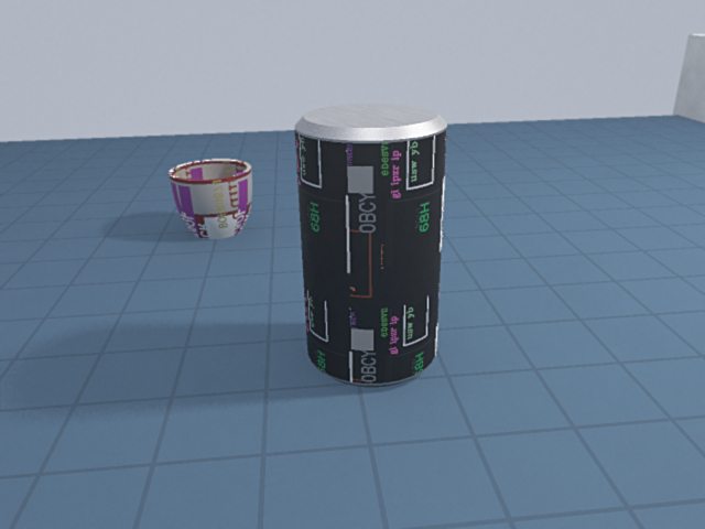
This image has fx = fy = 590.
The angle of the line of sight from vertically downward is 66°.
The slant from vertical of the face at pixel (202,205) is 7°.
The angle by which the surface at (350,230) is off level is 90°.
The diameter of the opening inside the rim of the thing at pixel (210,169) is 2.2 in.
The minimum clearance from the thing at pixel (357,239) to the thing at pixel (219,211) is 6.0 in.
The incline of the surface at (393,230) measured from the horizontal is 90°.
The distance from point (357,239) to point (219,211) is 8.6 in.
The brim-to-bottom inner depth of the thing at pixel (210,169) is 1.8 in.
